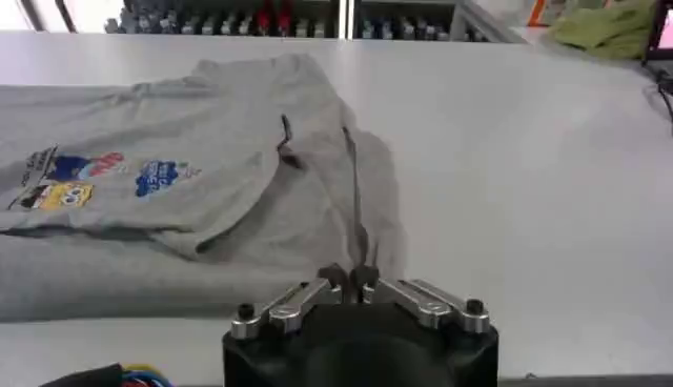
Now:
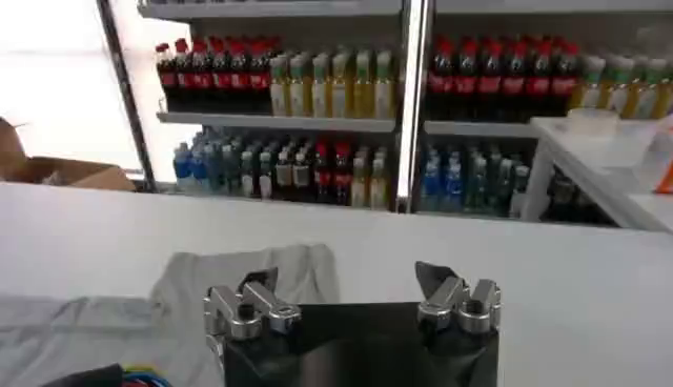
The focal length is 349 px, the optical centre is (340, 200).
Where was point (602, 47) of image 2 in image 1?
out of view
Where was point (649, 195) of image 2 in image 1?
[524, 27]
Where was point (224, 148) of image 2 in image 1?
[161, 23]
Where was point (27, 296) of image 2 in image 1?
[101, 89]
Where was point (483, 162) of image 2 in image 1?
[411, 29]
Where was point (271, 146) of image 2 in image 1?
[211, 21]
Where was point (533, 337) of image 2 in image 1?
[444, 88]
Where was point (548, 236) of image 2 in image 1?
[456, 48]
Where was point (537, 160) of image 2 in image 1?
[455, 21]
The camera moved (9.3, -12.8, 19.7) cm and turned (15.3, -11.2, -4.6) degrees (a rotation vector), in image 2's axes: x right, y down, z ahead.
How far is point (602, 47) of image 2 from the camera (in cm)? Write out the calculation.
Same point in image 1: out of view, so can't triangulate
Depth ≈ 123.2 cm
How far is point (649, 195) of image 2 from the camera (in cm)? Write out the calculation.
Same point in image 1: (524, 27)
Lens distortion: small
Without the rotation = (524, 27) rotated by (-15.3, 11.2, 4.6) degrees = (611, 135)
Shift in y = 135 − 195 = -60 px
Pixels from centre = 135 − 200 = -65 px
Depth = (focal length × move down − pixels from centre × move ahead) ÷ shift = (349 × (-12.8) − (-65) × 19.7) ÷ (-60) = (-4467.2 − (-1280.5)) ÷ (-60) = -3186.7 ÷ (-60) = 53.1 cm
